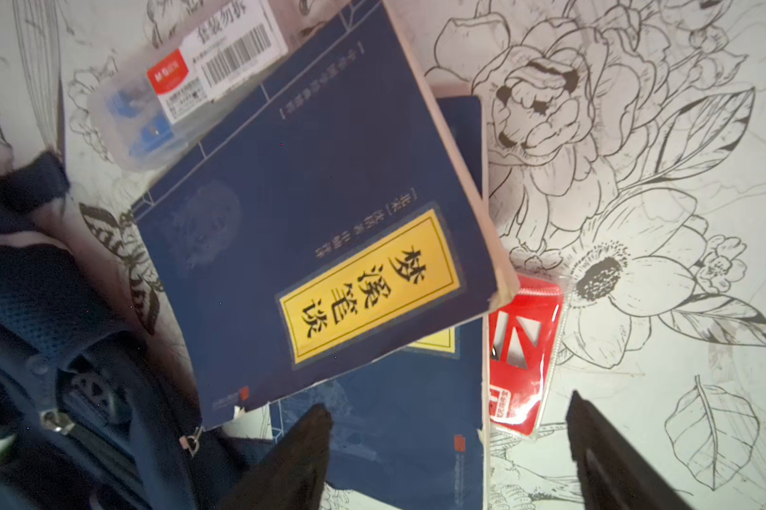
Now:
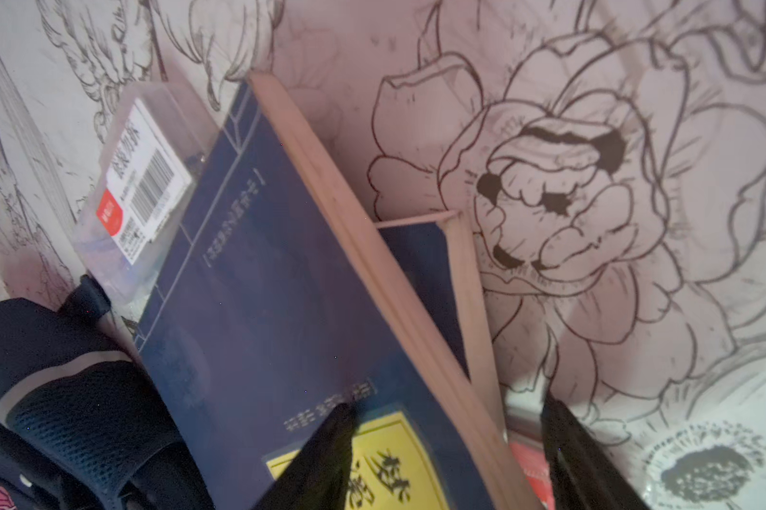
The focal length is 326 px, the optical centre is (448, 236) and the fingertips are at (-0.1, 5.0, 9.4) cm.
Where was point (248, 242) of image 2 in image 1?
[331, 96]
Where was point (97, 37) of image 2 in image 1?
out of view
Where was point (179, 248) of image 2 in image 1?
[250, 105]
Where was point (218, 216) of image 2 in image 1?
[310, 76]
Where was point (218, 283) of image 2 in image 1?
[287, 131]
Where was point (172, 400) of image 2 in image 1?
[169, 264]
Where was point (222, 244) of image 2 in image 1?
[304, 99]
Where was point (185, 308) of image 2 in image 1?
[235, 159]
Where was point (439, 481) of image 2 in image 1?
[452, 255]
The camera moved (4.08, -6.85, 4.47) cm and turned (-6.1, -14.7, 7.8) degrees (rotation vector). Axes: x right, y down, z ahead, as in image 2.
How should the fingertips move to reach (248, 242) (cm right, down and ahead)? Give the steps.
Same point in image 1: (331, 96)
Lens distortion: small, but non-square pixels can throw off triangulation
Estimated depth ≈ 9.4 cm
Right of the camera = (x - centre x) × depth / focal length = (248 - 448) × 9.4 / 326 = -5.8 cm
Down from the camera = (y - centre y) × depth / focal length = (242 - 236) × 9.4 / 326 = 0.2 cm
Offset = (right, down, depth) - fingertips = (-5.8, 0.2, 9.4) - (-0.1, 5.0, 9.4) = (-5.7, -4.8, 0.0) cm
Would closing now pinch that exact spot? no
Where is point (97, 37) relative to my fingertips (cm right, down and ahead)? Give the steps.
Same point in image 1: out of view, so can't triangulate
Estimated depth ≈ 13.3 cm
Right of the camera ≈ -14.4 cm
Down from the camera ≈ -7.7 cm
Offset = (right, down, depth) - fingertips = (-14.4, -7.7, 13.3) - (-0.1, 5.0, 9.4) = (-14.3, -12.7, 3.9) cm
Would closing now pinch that exact spot? no
